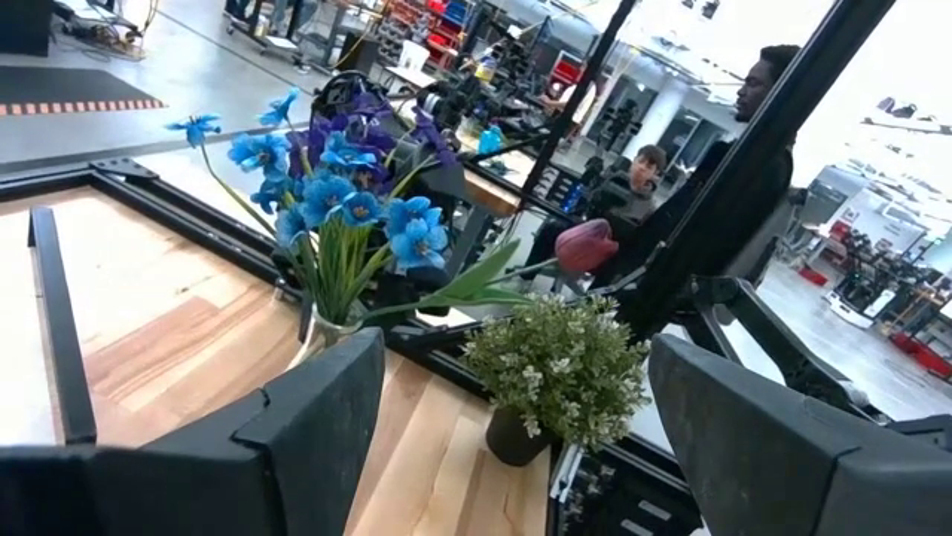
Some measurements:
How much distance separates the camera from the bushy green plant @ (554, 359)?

483 millimeters from the camera.

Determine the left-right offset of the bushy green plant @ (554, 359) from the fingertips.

Looks like 64 millimeters right.

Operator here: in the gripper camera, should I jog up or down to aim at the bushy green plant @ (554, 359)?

Down in the wrist-cam view.

